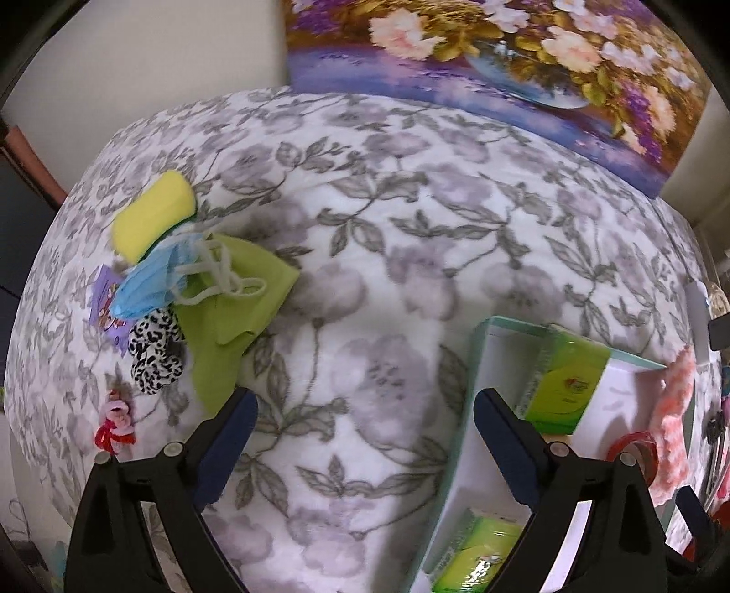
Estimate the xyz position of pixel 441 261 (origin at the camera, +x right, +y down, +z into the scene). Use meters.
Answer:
(0.058, -0.039, 0.201)

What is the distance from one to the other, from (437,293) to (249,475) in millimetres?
183

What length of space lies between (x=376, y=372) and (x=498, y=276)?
0.118 meters

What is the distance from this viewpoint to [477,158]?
240 millimetres

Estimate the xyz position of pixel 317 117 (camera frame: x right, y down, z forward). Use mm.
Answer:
(-55, -231, 269)

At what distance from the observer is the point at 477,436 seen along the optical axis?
158 millimetres

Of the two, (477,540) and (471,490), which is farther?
(471,490)

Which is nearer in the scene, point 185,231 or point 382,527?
point 382,527

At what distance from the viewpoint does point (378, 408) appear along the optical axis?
17.0 centimetres

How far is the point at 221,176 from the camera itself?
0.244 metres

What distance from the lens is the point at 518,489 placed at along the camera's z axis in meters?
0.066

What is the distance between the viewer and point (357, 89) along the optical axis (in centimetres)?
28.2

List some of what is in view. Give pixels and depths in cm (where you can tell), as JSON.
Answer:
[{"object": "yellow sponge", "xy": [153, 215], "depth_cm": 19.8}, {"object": "green cloth", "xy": [237, 306], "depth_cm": 15.7}, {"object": "pink-red hair tie", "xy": [114, 424]}, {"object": "black-and-white scrunchie", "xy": [153, 351], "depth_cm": 14.9}, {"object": "blue face mask", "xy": [153, 283], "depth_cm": 12.7}]

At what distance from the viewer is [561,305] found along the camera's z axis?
0.187 metres

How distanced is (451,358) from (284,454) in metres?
0.127

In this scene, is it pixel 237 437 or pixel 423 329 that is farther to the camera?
pixel 423 329

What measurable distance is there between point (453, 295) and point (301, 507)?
0.180 meters

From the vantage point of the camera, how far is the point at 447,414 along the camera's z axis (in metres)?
0.167
